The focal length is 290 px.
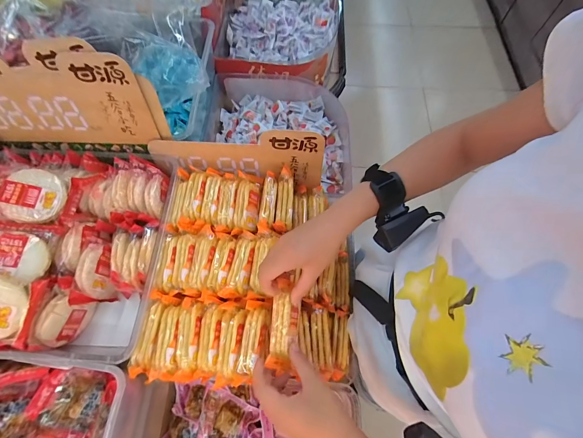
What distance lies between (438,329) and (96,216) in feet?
1.57

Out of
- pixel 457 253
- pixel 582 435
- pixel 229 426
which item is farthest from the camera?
pixel 229 426

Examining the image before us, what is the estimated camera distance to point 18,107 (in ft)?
1.38

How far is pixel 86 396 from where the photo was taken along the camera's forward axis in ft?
1.18

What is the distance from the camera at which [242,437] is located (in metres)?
0.42

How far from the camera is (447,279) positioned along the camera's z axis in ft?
0.74

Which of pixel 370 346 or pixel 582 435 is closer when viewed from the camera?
pixel 582 435

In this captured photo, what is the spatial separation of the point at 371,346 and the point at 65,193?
1.575ft

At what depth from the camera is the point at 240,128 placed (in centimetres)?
65.3

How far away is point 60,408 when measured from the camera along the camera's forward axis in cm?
36.1

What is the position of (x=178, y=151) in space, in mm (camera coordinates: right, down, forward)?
(-180, -108, 460)

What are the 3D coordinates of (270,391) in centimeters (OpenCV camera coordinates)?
(-2.2, 18.6, 31.3)

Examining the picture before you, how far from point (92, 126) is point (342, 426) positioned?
522 mm

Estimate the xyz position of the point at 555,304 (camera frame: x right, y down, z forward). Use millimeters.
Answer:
(146, 47, 161)

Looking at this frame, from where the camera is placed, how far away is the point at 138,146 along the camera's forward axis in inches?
18.47

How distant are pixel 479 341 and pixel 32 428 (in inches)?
19.76

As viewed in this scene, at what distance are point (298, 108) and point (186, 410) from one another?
63.3 centimetres

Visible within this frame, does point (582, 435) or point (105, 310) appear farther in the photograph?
point (105, 310)

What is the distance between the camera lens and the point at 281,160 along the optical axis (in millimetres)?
464

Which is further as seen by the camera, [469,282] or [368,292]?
[368,292]

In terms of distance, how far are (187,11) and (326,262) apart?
0.59 metres

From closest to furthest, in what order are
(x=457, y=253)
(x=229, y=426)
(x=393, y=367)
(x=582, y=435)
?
(x=582, y=435)
(x=457, y=253)
(x=393, y=367)
(x=229, y=426)

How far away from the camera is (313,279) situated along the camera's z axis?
0.35 metres
